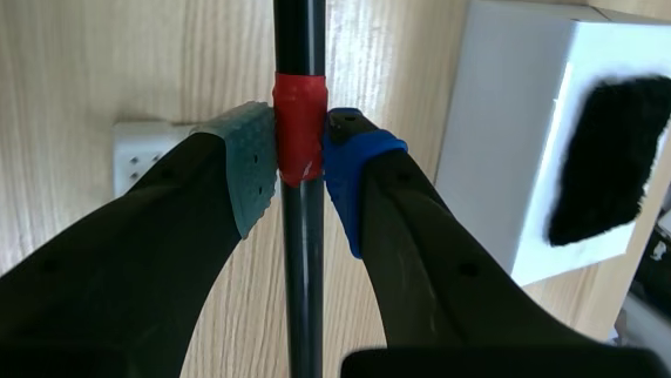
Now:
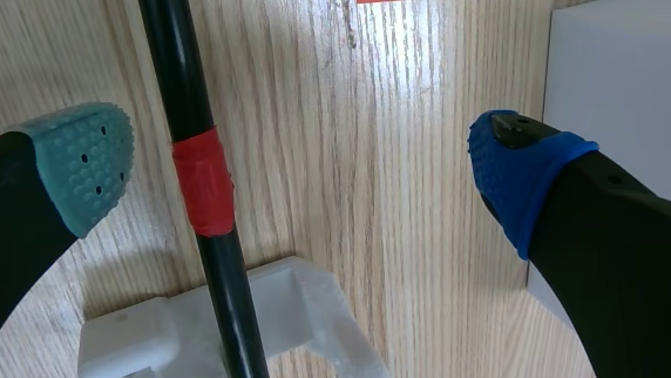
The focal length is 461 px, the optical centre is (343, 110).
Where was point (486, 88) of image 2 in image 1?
[417, 40]
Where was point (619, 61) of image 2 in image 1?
[503, 29]
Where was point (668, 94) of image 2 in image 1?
[525, 48]
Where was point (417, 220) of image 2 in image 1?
hidden
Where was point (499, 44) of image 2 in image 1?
[430, 11]
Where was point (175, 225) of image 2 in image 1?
[191, 73]
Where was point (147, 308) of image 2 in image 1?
[161, 123]
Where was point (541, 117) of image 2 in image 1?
[454, 76]
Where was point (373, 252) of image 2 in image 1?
hidden
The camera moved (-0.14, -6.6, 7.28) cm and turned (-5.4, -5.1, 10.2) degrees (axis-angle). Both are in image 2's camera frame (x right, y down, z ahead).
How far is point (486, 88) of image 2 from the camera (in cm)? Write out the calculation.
In image 1: (417, 40)
Lens distortion: small
With the camera's turn undone = (417, 40) rotated by (5.4, 5.1, -10.2) degrees = (443, -23)
Shift in y = -23 - 88 = -111 px
Pixels from centre = -23 - 110 = -133 px
Depth = (focal length × move down - pixels from centre × move ahead) / shift = (461 × (-6.6) - (-133) × 7.28) / (-111) = (-3042.6 - (-968.24)) / (-111) = -2074.36 / (-111) = 18.7 cm
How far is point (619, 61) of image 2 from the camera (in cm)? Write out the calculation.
In image 1: (503, 29)
Lens distortion: small
With the camera's turn undone = (503, 29) rotated by (5.4, 5.1, -10.2) degrees = (533, -53)
Shift in y = -53 - 61 = -114 px
Pixels from centre = -53 - 110 = -163 px
Depth = (focal length × move down - pixels from centre × move ahead) / shift = (461 × (-6.6) - (-163) × 7.28) / (-114) = (-3042.6 - (-1186.64)) / (-114) = -1855.96 / (-114) = 16.3 cm
